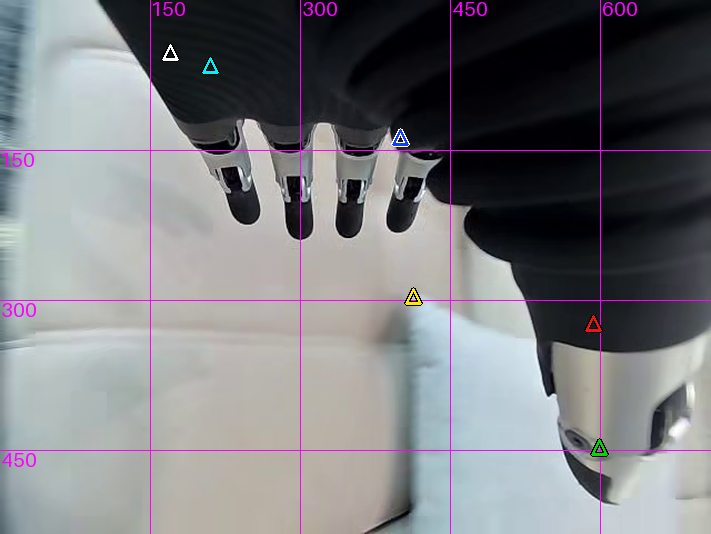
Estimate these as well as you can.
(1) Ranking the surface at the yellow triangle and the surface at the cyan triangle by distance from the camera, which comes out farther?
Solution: the surface at the yellow triangle
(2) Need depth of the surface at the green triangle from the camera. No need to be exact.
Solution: 10 centimeters
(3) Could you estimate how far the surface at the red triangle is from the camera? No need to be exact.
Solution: 7 centimeters
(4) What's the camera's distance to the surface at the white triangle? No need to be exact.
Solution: 6 centimeters
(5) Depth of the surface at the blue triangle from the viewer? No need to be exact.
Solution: 7 centimeters
